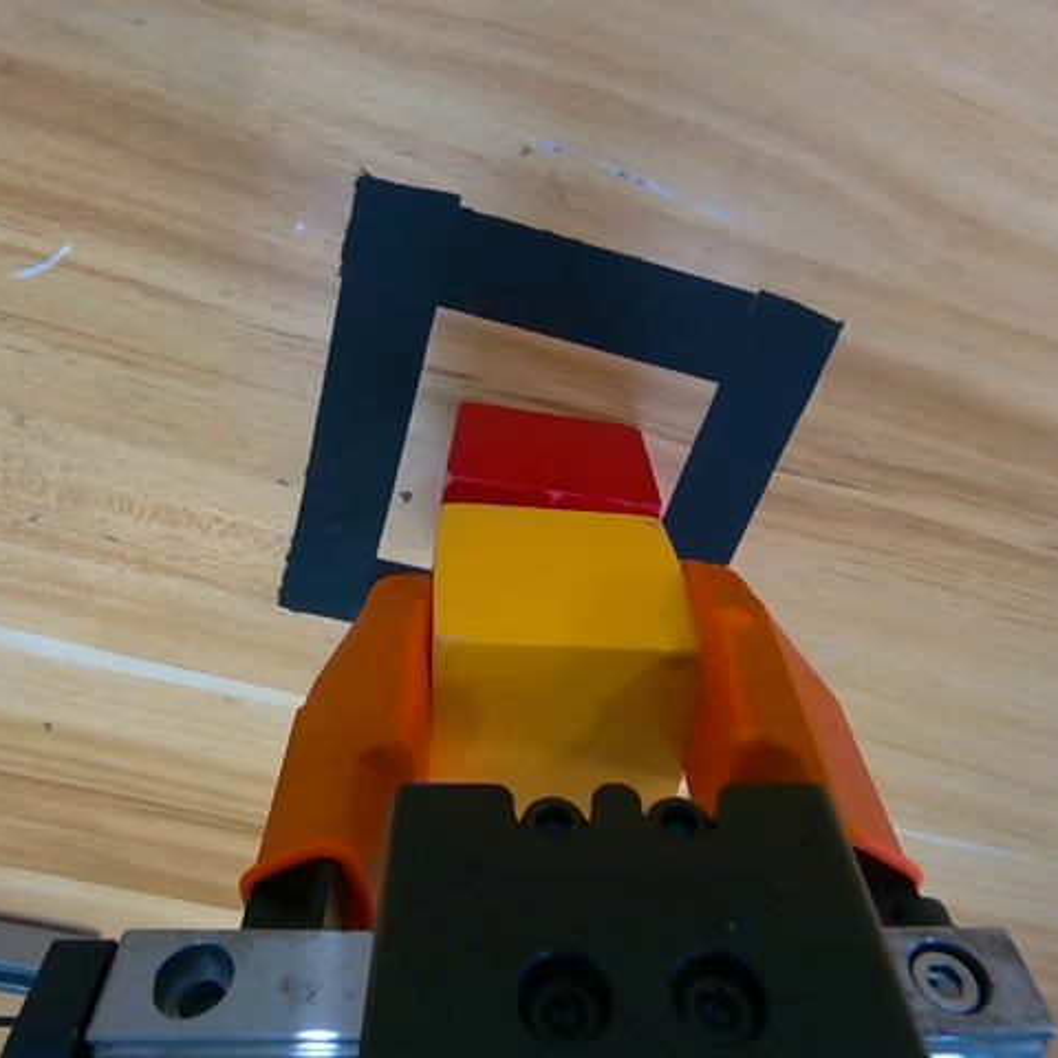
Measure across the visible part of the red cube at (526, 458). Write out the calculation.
Physical size ≈ 3.9 cm
Edge pixels: (451, 453), (651, 467)
Size in pixels = √((651 - 451)² + (467 - 453)²) = 200 px
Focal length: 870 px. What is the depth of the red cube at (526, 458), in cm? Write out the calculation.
Depth = focal length × physical size / size in pixels = 870 × 3.9 / 200 = 17.0 cm
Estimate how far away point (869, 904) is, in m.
0.072
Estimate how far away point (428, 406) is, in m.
0.189
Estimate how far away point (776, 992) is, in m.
0.065
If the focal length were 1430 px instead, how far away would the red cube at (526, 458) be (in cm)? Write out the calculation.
Depth = focal length × physical size / size in pixels = 1430 × 3.9 / 200 = 27.9 cm
